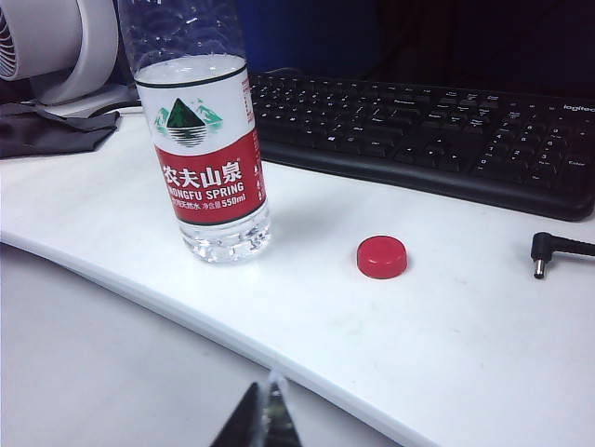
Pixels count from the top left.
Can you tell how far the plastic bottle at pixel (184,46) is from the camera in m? 0.214
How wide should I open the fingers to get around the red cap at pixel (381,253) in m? 0.030
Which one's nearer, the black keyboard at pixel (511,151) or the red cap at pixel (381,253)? red cap
